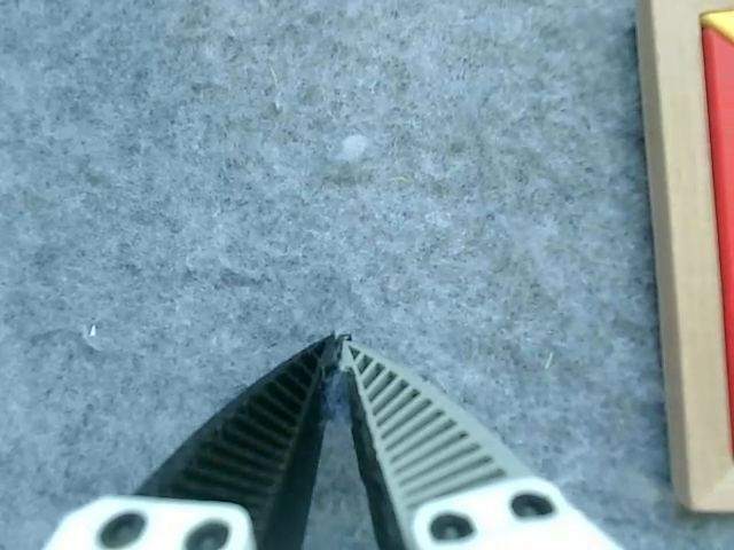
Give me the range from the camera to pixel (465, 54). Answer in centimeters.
13 cm.
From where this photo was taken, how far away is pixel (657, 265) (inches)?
5 in.
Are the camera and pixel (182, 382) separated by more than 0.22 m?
Nope.
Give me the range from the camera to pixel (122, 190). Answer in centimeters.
14 cm.
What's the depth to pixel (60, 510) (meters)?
0.14 m.
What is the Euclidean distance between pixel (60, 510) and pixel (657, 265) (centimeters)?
17 cm.
